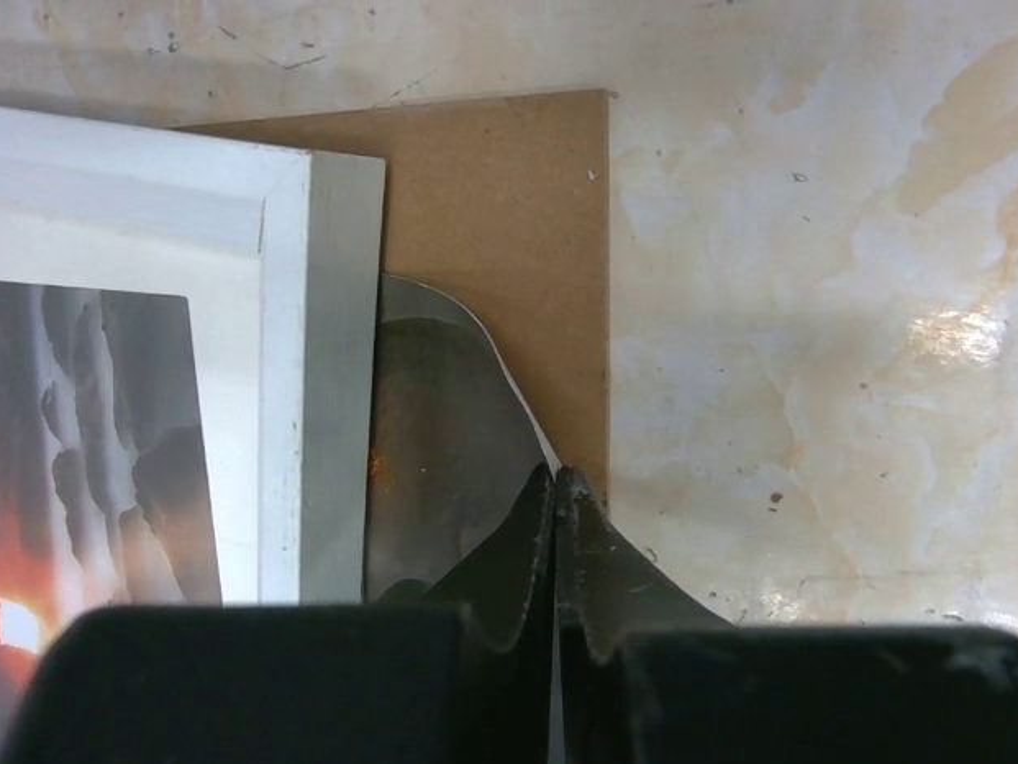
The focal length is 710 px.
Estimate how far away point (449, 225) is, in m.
0.158
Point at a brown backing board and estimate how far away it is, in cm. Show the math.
Location: (497, 212)
Opposite edges: (423, 281), (592, 90)
Apparent span = √((592 − 423)² + (281 − 90)²) = 255 px
Actual span ≈ 5.6 cm
Depth = focal length × actual span / apparent span = 710 × 5.6 / 255 = 15.6 cm
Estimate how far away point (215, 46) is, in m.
0.171
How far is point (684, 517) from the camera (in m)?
0.157
